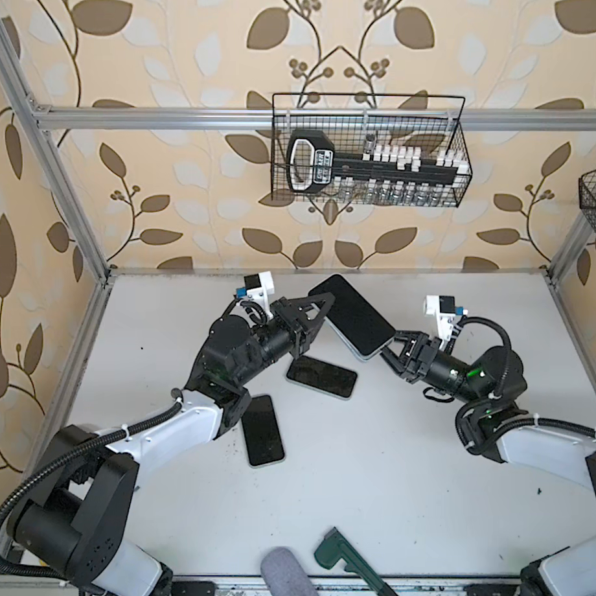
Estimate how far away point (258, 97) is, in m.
0.917
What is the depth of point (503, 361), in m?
0.657
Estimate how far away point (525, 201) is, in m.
1.098
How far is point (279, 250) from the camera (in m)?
1.220
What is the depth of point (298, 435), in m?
0.940
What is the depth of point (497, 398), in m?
0.641
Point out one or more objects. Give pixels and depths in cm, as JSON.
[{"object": "middle black smartphone", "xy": [300, 365], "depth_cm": 104.6}, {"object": "left black smartphone", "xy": [260, 425], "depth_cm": 95.1}, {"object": "black socket tool set", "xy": [378, 173], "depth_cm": 85.0}]
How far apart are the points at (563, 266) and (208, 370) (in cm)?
98.1
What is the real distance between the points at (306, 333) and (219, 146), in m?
0.505
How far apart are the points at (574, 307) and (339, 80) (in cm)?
81.2
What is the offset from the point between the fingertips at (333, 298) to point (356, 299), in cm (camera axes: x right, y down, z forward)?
3.7, 0.1, -0.4
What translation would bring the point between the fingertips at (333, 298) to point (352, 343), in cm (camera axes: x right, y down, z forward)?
2.6, 6.9, -4.3
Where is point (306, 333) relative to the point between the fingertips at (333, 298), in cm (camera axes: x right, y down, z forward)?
-4.3, 5.5, -5.2
